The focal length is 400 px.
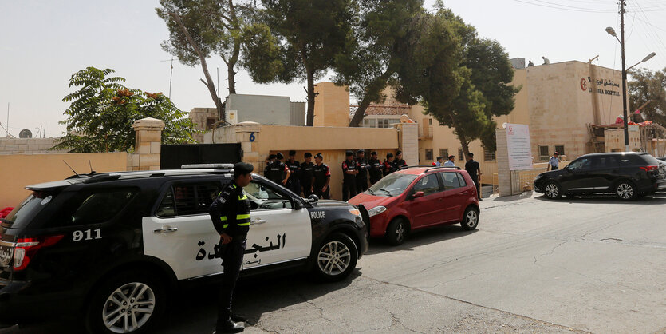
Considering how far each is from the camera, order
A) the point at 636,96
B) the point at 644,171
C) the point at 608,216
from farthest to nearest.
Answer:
the point at 636,96 → the point at 644,171 → the point at 608,216

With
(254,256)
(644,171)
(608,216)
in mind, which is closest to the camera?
(254,256)

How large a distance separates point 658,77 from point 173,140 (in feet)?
162

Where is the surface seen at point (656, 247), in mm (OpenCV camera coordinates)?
(5717, 1415, 7047)

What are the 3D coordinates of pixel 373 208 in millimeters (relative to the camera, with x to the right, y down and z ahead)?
(832, 840, 8164)

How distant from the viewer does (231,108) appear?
1709 cm

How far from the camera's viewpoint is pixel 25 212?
148 inches

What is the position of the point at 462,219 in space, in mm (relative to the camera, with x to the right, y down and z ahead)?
(3042, 1230, 9398)

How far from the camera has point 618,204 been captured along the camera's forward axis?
13008 millimetres

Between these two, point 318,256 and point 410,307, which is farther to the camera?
point 318,256

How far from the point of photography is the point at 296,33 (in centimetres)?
1977

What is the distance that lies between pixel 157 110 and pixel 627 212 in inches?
559

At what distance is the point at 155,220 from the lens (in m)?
4.18

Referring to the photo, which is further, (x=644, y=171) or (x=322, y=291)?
(x=644, y=171)

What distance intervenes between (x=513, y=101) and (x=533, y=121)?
518cm

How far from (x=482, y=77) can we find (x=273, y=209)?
92.0 feet

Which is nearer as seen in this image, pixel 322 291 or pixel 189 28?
pixel 322 291

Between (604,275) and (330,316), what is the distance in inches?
157

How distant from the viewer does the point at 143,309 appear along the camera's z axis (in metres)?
4.02

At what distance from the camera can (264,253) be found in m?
4.93

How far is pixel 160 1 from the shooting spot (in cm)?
2172

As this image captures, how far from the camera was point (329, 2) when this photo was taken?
19734mm

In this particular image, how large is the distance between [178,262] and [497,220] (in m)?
9.26
